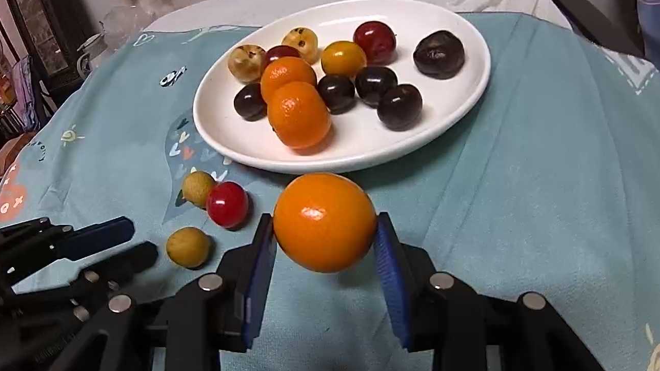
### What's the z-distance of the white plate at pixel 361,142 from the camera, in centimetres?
about 21.9 centimetres

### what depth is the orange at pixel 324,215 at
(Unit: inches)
about 4.2 inches

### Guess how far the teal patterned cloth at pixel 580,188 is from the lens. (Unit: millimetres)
about 132 millimetres

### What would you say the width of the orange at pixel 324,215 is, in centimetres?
about 3.8 centimetres

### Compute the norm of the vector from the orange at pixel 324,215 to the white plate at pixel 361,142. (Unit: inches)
about 4.7 inches

